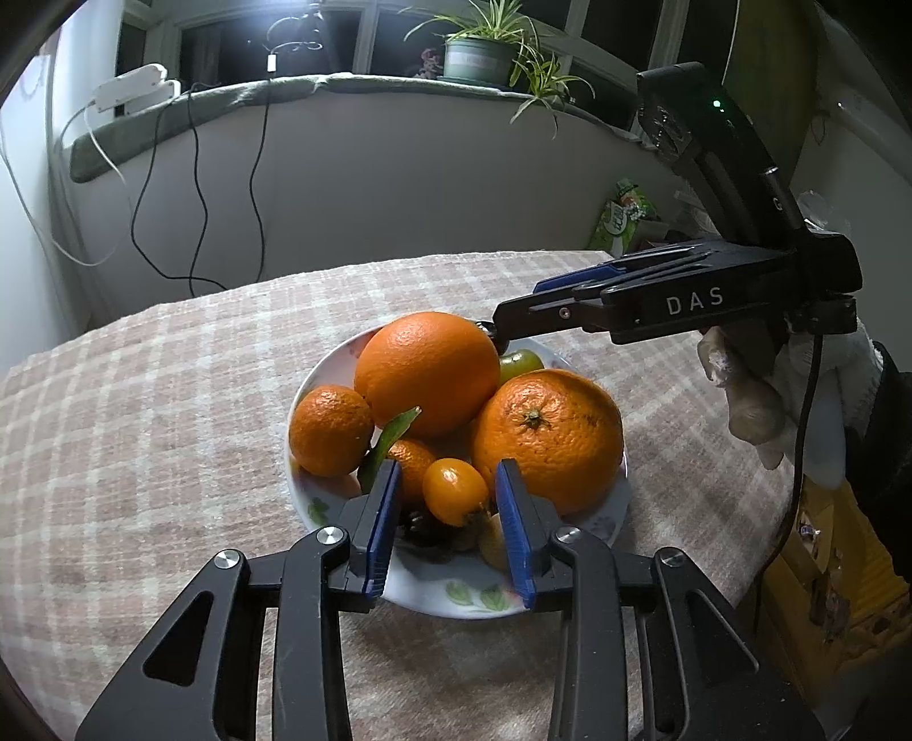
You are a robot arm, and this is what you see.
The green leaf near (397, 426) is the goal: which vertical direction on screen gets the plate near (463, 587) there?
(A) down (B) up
B

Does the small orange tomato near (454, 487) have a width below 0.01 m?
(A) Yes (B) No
B

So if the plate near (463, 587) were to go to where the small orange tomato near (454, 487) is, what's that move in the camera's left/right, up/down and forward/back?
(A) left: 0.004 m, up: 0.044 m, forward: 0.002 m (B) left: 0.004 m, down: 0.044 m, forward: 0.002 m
A

